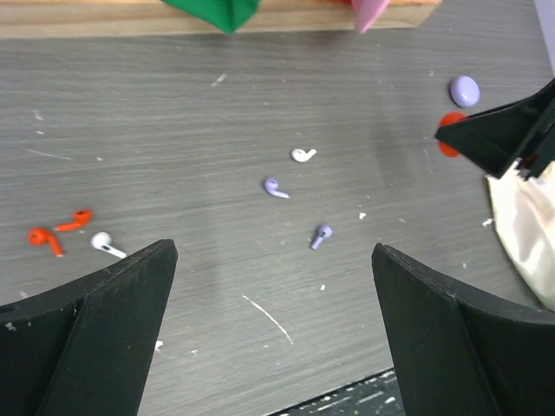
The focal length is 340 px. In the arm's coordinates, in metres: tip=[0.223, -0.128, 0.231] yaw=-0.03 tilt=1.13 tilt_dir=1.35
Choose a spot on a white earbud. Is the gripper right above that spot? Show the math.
White earbud: pixel (101, 240)
Going straight down, the gripper lands at: (195, 266)
Offset right in the picture ~ -0.090 m
Offset up in the picture ~ 0.022 m
Picture right, in the arm's axes = (cos(yaw), sin(yaw)) = (cos(-0.03), sin(-0.03)) = (1.000, -0.030)
Picture up, in the arm's axes = (-sin(yaw), cos(yaw)) = (0.030, 1.000)
Move = offset right * picture right + offset up * picture up = -0.090 * (1.000, -0.030) + 0.022 * (0.030, 1.000) = (-0.089, 0.025) m
New position = tip + move = (0.223, -0.128) + (-0.089, 0.025) = (0.134, -0.103) m
Distance to move = sqrt((-0.089)**2 + 0.025**2) = 0.092 m
Lined up (within 0.02 m)? 0.092 >= 0.02, so no
